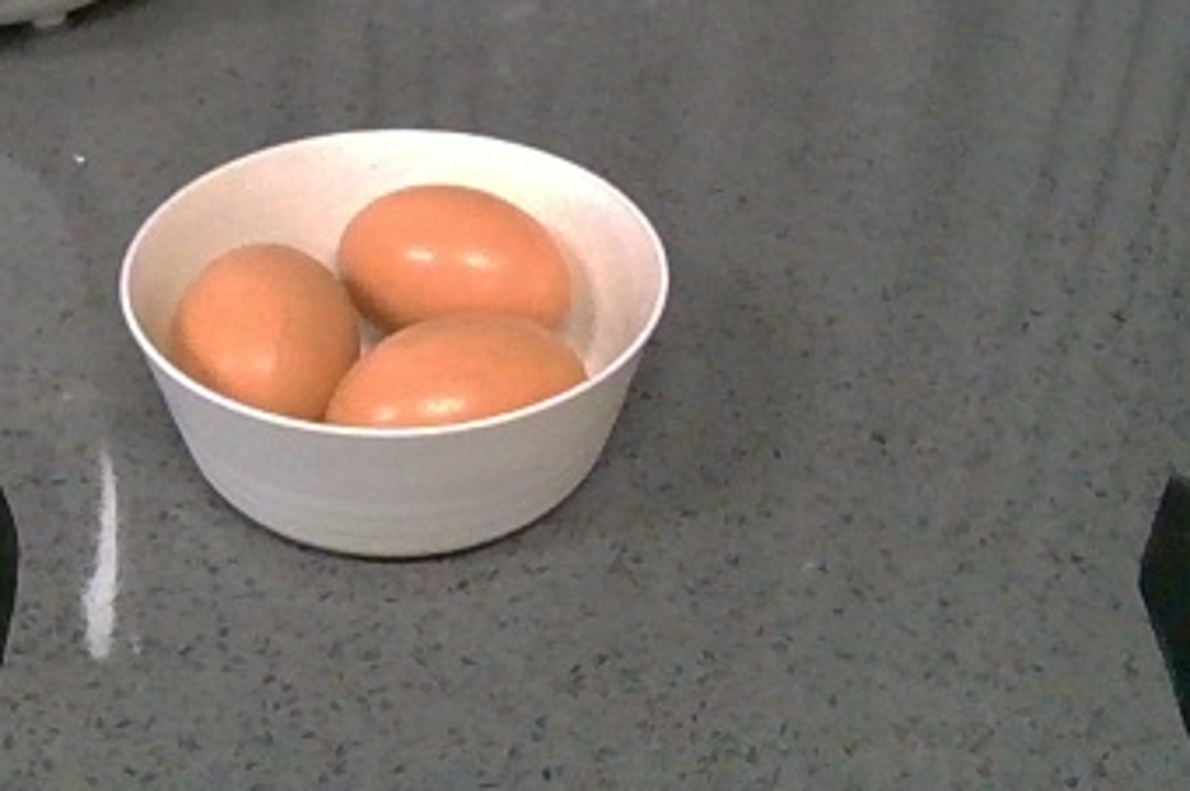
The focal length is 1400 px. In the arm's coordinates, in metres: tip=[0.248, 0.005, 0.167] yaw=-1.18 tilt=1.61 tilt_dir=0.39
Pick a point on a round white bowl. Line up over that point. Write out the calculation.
Round white bowl: pixel (397, 477)
Spot straight below the gripper: below the picture
Gap right in the picture: about -0.019 m
Gap up in the picture: about 0.134 m
Picture right, in the arm's axes = (cos(yaw), sin(yaw)) = (cos(-1.18), sin(-1.18)) = (0.381, -0.925)
Picture up, in the arm's axes = (-sin(yaw), cos(yaw)) = (0.925, 0.381)
Move = gap right * picture right + gap up * picture up = -0.019 * (0.381, -0.925) + 0.134 * (0.925, 0.381) = (0.117, 0.069) m
Goal = tip + move = (0.248, 0.005) + (0.117, 0.069) = (0.365, 0.074) m
Distance to move = sqrt(0.117^2 + 0.069^2) = 0.136 m
Lined up already (within 0.02 m)? 0.136 >= 0.02, so no
